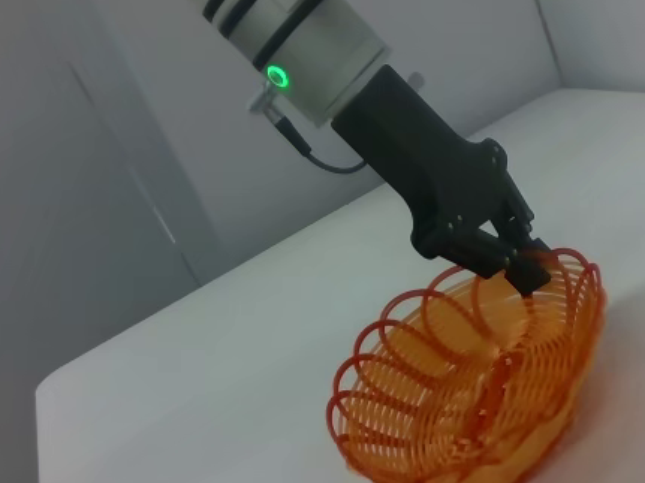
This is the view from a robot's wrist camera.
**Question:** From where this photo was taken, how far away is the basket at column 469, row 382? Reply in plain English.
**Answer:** 47.8 centimeters or so.

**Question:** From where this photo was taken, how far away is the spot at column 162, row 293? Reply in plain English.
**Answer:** 119.5 centimeters or so.

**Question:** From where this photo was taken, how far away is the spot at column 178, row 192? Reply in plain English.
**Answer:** 94.6 centimeters or so.

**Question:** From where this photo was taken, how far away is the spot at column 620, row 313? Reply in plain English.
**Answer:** 49.5 centimeters or so.

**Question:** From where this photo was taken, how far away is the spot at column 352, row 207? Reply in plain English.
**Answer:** 89.4 centimeters or so.

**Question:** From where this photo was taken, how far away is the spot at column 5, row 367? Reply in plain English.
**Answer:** 117.9 centimeters or so.

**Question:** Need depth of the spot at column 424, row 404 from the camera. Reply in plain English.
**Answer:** I'd estimate 47.2 centimeters.

